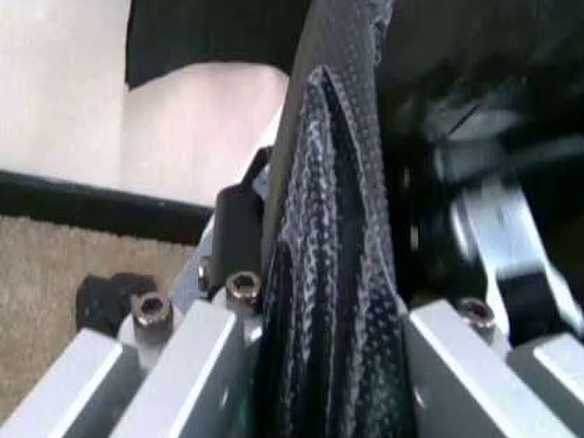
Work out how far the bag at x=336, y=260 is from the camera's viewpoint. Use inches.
approximately 3.4 inches
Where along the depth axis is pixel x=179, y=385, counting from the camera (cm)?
approximately 7.0 centimetres
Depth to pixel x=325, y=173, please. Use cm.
approximately 8.8 centimetres
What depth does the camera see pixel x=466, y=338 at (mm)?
approximately 80 millimetres
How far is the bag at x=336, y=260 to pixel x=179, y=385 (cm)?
approximately 3.3 centimetres
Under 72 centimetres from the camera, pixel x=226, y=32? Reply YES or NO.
YES
